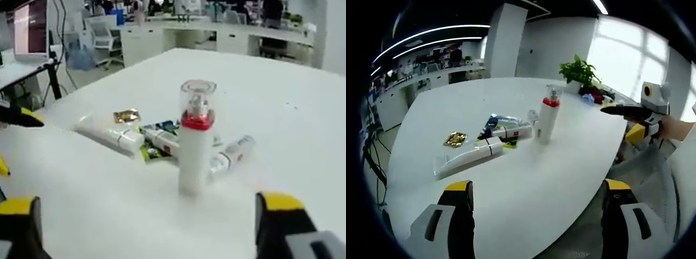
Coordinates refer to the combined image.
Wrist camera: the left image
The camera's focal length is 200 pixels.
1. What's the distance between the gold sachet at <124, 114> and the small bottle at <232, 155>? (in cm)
Approx. 30.0 cm.
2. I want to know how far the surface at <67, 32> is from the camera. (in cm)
Approx. 340.7 cm.
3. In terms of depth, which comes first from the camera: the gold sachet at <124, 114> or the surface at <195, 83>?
The surface at <195, 83>.
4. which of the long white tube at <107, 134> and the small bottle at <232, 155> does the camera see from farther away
The long white tube.
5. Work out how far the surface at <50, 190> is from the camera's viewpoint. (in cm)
Approx. 29.0 cm.
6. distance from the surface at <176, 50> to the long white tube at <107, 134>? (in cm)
Approx. 92.6 cm.
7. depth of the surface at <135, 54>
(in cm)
Approx. 287.5 cm.
